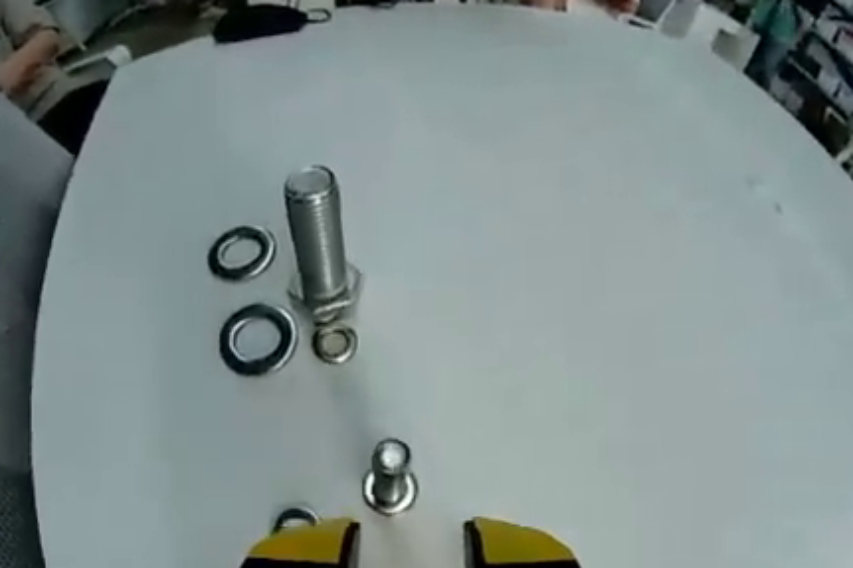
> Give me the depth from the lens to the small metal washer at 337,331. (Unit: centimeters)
18.2
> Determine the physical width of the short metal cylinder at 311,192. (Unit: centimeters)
1.8
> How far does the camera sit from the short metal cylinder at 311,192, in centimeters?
13.1
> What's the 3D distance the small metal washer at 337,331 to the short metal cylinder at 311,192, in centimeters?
6.9
